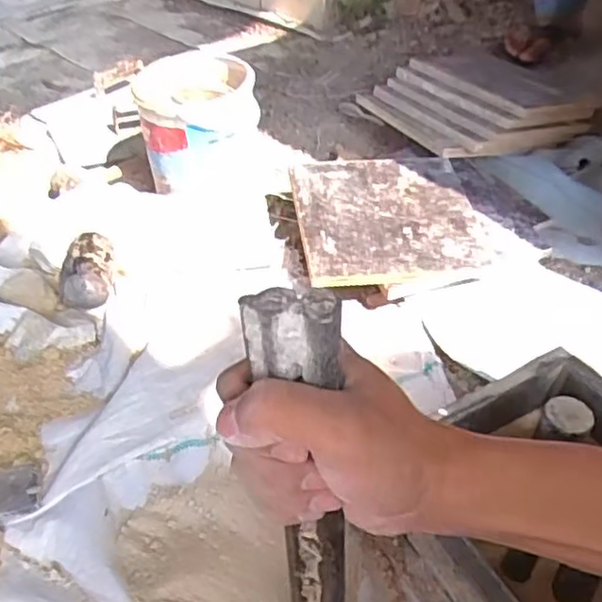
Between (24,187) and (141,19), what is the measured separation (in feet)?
2.150

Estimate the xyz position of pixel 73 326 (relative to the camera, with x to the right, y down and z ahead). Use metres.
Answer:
(-0.290, 0.033, 0.847)

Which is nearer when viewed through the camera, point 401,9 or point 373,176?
point 373,176

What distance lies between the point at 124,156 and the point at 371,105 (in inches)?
16.13

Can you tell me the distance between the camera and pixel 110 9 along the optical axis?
1505mm

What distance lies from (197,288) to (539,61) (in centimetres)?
88.2

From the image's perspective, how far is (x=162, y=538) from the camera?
25.30 inches

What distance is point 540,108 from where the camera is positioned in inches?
41.36

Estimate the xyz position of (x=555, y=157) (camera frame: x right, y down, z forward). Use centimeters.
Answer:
(40.1, -22.7, 105.5)

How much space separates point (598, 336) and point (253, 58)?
3.053 ft

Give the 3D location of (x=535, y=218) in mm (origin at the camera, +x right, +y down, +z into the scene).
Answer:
(337, -119, 961)

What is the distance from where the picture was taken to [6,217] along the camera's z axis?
0.993 meters

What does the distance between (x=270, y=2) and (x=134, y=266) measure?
81.3 cm

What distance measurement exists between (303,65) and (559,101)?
49.8 cm

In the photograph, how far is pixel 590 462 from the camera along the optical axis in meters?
0.279

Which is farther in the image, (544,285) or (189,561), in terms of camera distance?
(544,285)

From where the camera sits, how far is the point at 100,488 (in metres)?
0.680

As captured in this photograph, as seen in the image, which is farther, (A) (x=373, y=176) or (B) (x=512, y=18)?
(B) (x=512, y=18)

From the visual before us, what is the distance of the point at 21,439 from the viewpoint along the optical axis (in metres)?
0.726

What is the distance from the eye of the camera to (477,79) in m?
1.096

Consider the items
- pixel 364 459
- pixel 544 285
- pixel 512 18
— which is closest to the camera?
pixel 364 459

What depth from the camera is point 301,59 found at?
4.450 ft

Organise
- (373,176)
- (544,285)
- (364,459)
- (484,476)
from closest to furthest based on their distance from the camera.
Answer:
(364,459), (484,476), (544,285), (373,176)
